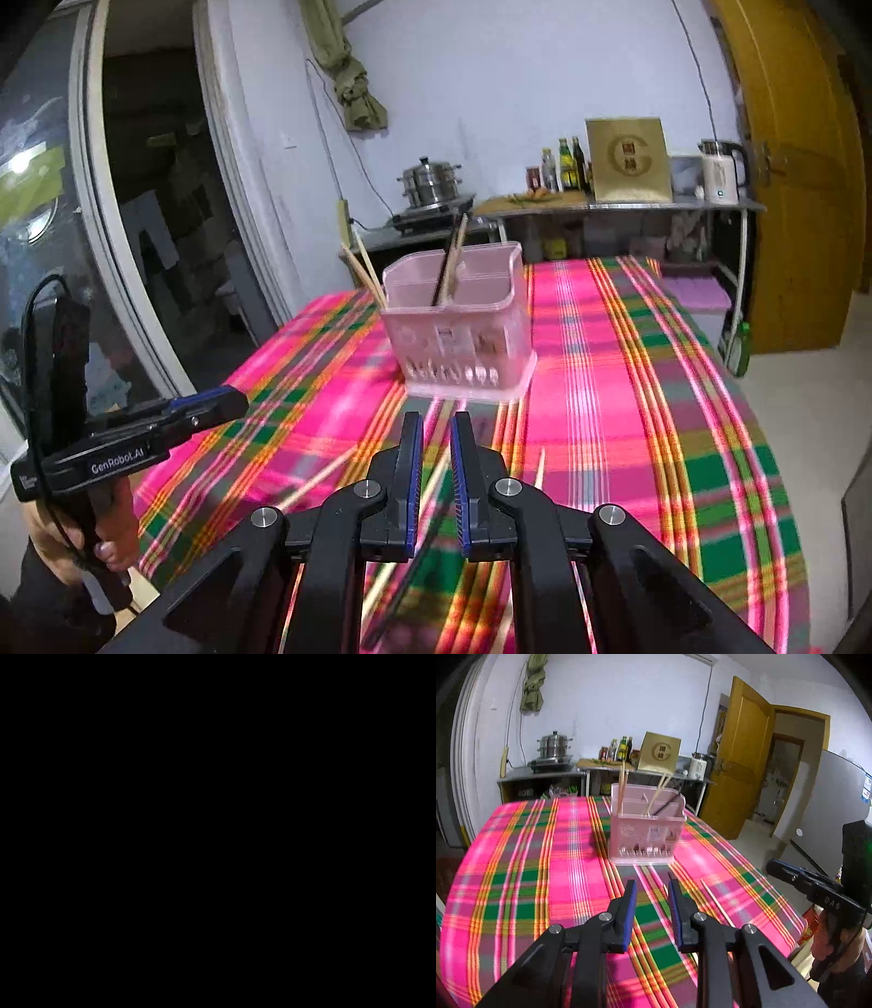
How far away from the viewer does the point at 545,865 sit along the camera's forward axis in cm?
28.6

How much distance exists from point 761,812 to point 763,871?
2.268 metres

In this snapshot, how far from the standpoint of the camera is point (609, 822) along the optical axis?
0.480m

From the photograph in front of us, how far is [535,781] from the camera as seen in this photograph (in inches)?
41.37

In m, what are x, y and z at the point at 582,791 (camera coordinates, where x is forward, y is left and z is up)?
(1.129, 0.510, 0.362)

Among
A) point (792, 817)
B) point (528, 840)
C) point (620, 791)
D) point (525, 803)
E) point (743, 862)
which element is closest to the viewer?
point (620, 791)

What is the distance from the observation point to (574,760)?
1.335m

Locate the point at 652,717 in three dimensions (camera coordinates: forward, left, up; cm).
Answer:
(131.5, -0.7, 120.4)

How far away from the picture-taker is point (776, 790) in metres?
3.047

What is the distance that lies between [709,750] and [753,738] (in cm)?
55.9

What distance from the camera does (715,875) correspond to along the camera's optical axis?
0.359 m

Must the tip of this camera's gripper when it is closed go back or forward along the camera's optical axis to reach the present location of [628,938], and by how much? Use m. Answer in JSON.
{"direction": "back", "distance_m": 0.058}

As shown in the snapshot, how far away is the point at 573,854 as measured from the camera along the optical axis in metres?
0.333

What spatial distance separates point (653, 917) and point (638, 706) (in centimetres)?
170.6

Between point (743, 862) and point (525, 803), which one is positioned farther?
point (525, 803)

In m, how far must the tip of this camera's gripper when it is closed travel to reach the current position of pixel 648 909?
0.151

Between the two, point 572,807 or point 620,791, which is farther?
point 572,807

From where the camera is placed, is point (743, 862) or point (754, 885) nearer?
point (754, 885)

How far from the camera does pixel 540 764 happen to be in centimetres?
90.2

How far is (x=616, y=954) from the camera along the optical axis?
0.184 metres

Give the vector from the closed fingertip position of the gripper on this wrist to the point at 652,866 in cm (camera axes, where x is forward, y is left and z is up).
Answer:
(22.0, -0.3, -2.0)

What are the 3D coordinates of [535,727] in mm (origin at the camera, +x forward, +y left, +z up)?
(991, 1078, 1057)

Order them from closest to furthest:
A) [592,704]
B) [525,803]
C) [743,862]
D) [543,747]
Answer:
[743,862] < [525,803] < [543,747] < [592,704]

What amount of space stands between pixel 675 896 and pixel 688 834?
416 mm

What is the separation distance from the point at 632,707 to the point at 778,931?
5.909 ft

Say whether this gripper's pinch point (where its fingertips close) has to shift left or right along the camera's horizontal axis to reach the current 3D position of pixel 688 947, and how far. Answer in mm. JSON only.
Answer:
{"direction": "right", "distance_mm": 17}

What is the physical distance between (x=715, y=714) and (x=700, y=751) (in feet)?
1.717
